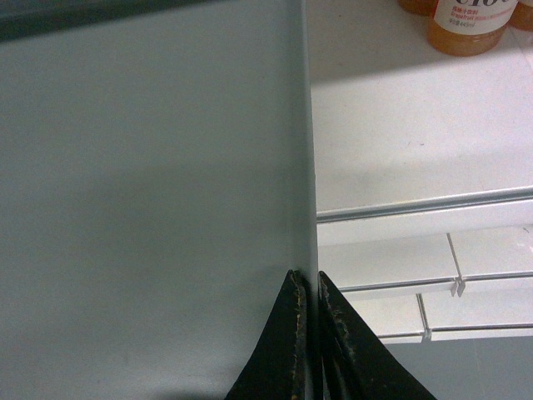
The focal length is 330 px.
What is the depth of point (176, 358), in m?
0.104
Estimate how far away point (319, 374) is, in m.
0.088
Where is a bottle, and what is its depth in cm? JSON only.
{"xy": [470, 25], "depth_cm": 27.2}
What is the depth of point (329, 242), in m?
0.259
